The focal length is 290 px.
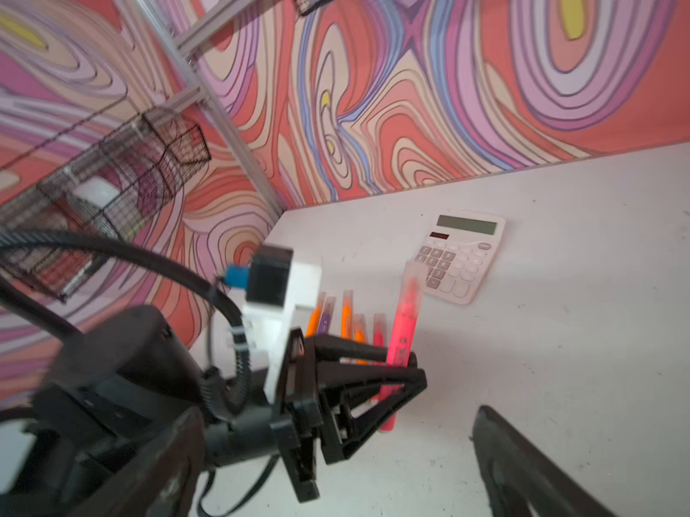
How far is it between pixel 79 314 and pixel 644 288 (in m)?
0.87

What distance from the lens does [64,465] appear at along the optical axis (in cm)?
17.4

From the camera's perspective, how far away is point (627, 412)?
28.1 cm

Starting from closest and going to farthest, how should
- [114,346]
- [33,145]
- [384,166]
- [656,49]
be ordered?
[114,346], [656,49], [33,145], [384,166]

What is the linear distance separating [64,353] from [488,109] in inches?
26.23

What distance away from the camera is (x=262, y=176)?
0.87 m

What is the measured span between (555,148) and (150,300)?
87.7 cm

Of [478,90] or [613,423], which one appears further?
[478,90]

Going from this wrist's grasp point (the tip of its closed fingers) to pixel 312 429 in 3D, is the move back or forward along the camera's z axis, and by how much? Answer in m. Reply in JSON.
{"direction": "forward", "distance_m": 0.099}

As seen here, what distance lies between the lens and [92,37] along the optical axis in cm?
55.3

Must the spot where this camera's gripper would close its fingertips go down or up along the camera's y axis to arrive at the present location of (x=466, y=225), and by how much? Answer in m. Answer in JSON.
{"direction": "up", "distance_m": 0.101}

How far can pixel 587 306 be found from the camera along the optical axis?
35.6 centimetres

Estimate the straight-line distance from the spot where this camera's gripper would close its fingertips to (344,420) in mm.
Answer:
127

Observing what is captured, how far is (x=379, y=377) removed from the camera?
0.670ft

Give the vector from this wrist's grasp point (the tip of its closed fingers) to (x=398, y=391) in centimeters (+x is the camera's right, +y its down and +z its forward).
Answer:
(4.4, 4.2, 12.2)

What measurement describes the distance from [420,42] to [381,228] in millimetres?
328

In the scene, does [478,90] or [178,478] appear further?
[478,90]

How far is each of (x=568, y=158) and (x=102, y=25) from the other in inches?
37.39

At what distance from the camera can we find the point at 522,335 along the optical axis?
364mm

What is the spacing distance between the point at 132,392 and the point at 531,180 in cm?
62.6

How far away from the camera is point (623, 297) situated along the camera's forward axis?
34.7cm

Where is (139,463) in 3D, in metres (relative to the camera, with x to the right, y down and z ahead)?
(-0.050, 0.047, 0.069)

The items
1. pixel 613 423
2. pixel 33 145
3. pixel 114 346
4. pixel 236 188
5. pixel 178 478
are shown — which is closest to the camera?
pixel 178 478

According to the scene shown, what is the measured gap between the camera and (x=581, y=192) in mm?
473

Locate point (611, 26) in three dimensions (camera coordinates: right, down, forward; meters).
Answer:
(0.382, -0.313, 0.431)

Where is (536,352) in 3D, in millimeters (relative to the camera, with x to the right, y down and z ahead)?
(221, 102, 345)

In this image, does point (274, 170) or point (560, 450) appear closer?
point (560, 450)
